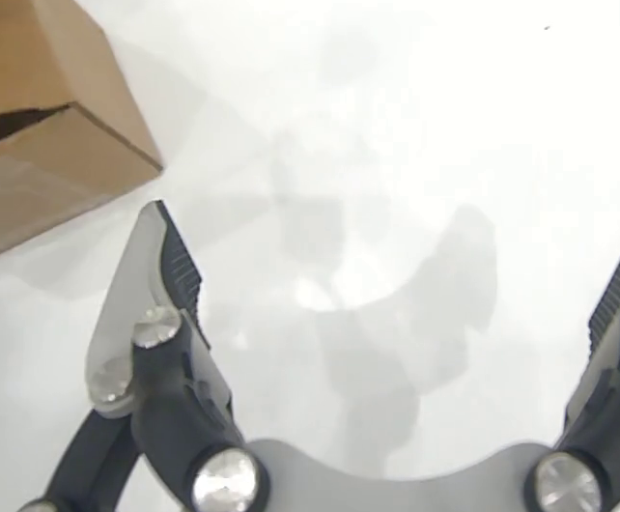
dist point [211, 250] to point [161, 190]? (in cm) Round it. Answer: 3 cm
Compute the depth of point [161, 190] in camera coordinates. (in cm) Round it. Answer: 21 cm
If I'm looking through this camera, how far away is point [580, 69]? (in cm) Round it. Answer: 22 cm
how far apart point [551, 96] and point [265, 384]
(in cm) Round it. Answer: 20 cm
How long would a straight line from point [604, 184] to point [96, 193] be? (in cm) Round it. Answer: 24 cm
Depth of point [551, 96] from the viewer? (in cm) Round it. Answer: 22 cm
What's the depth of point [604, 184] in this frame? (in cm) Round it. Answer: 21 cm
